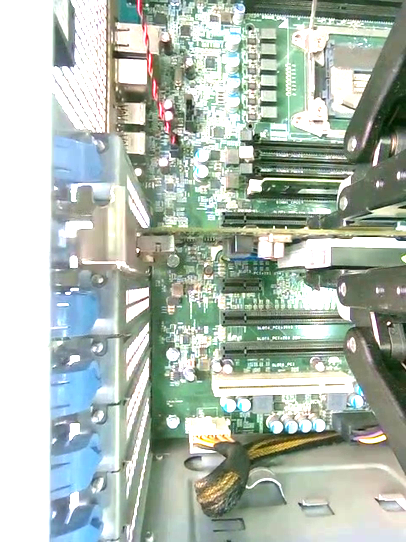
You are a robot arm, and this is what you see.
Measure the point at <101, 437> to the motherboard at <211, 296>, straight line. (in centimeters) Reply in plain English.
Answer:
The straight-line distance between the point at <101, 437> and the motherboard at <211, 296> is 12.3cm.
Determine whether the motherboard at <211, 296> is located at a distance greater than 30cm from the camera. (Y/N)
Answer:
N.
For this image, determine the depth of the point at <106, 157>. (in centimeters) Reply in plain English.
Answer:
From where the picture was taken, the point at <106, 157> is about 10.2cm away.
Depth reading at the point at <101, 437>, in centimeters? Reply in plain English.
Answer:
In camera coordinates, the point at <101, 437> has a depth of 9.9cm.
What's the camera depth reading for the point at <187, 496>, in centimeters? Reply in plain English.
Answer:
The point at <187, 496> appears at a camera distance of 16.2cm.
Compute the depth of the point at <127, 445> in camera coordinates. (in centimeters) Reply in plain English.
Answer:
Seen from the camera, the point at <127, 445> lies at a depth of 11.3cm.
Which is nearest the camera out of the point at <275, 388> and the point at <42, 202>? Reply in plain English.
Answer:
Depth-wise, of the point at <275, 388> and the point at <42, 202>, the nearer is the point at <42, 202>.
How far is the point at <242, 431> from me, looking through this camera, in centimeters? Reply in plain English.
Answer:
The point at <242, 431> lies at roughly 21.1cm from the camera.
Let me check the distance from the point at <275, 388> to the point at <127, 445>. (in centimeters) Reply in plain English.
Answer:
The estimated distance from the point at <127, 445> to the point at <275, 388> is 11.2cm.
